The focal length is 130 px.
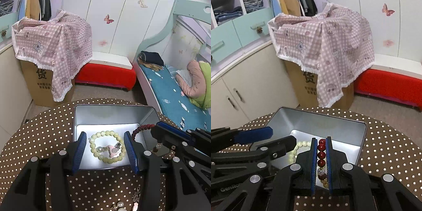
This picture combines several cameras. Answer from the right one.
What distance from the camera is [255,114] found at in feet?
2.956

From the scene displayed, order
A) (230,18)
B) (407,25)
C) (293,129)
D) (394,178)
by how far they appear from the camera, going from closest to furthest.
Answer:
(394,178), (293,129), (230,18), (407,25)

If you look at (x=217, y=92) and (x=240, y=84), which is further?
(x=240, y=84)

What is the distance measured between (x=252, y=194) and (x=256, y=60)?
92.5 centimetres

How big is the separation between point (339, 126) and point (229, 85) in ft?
2.569

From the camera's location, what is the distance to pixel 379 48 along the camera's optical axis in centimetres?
117.3

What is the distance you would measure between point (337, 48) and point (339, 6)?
27.92 inches

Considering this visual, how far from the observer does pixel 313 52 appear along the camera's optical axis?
717 millimetres

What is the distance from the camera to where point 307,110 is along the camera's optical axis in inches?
11.61

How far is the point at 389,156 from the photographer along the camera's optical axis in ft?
0.568

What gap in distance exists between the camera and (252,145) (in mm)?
168

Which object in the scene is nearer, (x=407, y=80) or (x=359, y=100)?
(x=407, y=80)

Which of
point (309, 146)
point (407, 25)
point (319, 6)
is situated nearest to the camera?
point (309, 146)

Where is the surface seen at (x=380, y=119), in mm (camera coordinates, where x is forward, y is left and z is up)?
(1078, -586, -126)

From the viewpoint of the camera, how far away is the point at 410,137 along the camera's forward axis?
2.791 ft

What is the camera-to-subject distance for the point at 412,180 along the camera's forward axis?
130mm

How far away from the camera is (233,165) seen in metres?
0.071

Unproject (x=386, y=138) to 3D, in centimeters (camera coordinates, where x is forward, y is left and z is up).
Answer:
(19.8, -12.4, -5.8)

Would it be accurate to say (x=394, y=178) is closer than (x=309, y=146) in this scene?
Yes

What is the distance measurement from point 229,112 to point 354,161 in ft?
2.704

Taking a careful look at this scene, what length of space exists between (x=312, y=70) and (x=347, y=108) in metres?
0.607

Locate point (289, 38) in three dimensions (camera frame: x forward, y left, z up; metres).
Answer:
(0.783, 0.188, 0.456)

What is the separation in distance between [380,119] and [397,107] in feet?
0.855
